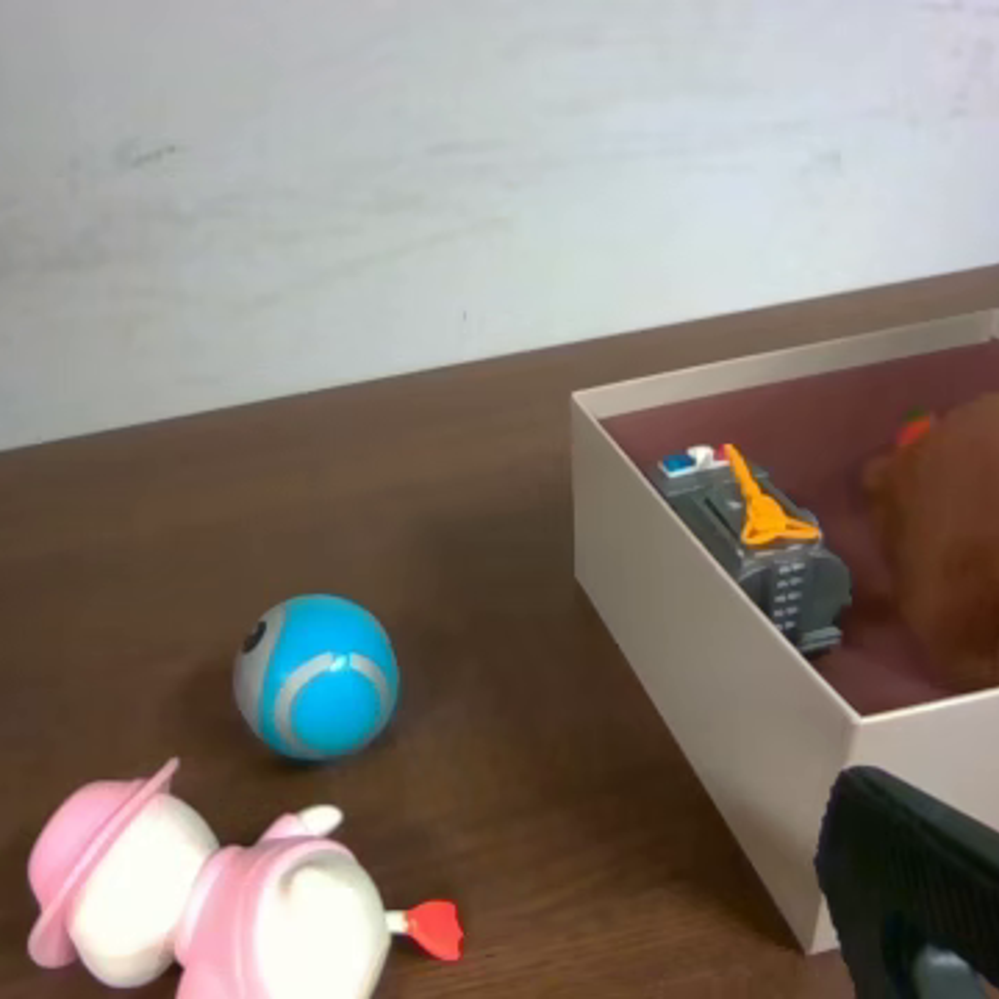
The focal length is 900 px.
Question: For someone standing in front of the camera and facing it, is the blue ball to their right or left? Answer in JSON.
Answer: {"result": "right"}

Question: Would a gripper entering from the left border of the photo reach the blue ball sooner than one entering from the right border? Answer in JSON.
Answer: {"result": "yes"}

